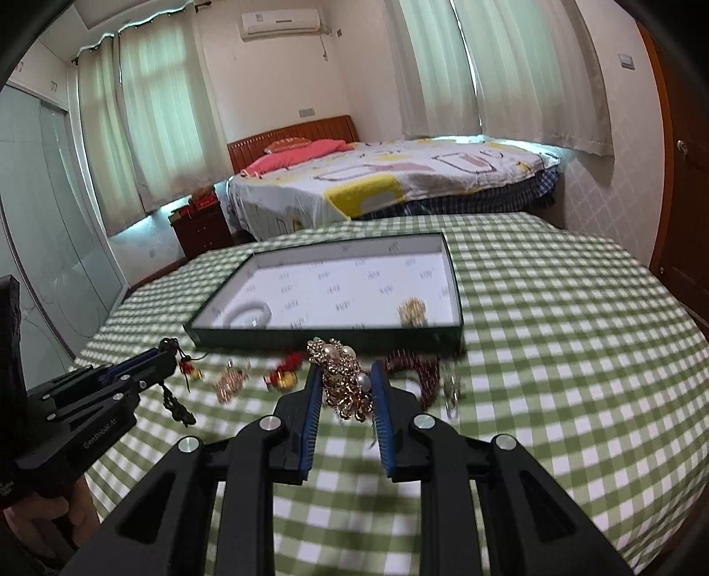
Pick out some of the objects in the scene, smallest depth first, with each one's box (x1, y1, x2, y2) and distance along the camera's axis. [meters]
dark red beaded bracelet: [385, 350, 440, 410], 0.218 m
white bangle: [222, 301, 272, 328], 0.335 m
bed: [227, 116, 559, 240], 0.653 m
red pillow: [241, 139, 354, 177], 1.934 m
red pillow: [264, 137, 312, 154], 2.038 m

